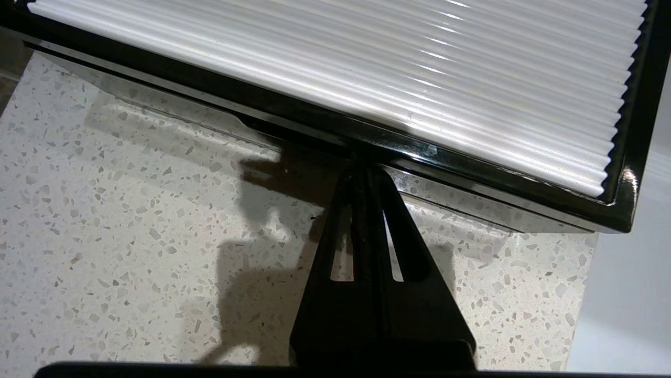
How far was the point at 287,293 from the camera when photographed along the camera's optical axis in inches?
6.62

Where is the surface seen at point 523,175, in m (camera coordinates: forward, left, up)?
(0.104, -0.057, 0.006)

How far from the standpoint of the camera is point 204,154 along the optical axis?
179mm

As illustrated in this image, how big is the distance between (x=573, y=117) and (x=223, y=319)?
0.168 meters

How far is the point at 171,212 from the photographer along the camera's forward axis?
17.4 centimetres

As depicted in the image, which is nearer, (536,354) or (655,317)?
(536,354)

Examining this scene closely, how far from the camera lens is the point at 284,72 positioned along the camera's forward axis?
0.353 ft

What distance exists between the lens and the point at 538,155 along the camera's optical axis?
0.105 metres

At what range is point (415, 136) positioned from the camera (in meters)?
0.104

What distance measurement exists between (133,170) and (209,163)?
40mm

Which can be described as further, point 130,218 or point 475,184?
point 130,218

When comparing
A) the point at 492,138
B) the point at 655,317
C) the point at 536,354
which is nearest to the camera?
the point at 492,138

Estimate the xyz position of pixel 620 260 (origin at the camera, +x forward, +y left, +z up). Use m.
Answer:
(0.271, -0.227, -0.053)

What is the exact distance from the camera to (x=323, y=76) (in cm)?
10.8

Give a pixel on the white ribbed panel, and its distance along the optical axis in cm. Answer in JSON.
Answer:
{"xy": [367, 68], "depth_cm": 10.8}

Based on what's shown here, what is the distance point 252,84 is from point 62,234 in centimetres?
14.3

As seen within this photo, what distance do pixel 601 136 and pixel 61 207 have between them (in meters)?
0.238

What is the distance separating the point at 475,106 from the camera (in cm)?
10.7
